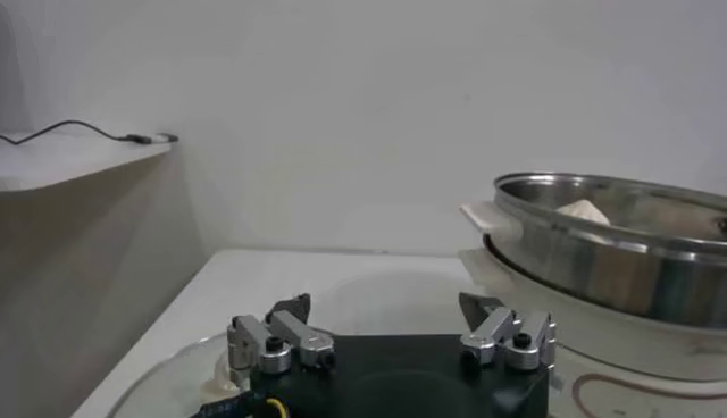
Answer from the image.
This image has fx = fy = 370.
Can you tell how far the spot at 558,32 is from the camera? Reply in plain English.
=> Somewhere near 0.659 metres.
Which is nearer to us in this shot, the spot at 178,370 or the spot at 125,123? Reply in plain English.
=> Should be the spot at 178,370.
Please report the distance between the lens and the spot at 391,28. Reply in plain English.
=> I'd say 0.651 metres.
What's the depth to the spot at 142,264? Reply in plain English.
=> It's roughly 0.773 metres from the lens.
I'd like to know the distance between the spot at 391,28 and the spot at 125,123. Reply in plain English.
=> Around 0.519 metres.
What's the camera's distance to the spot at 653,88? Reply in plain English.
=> Roughly 0.693 metres.
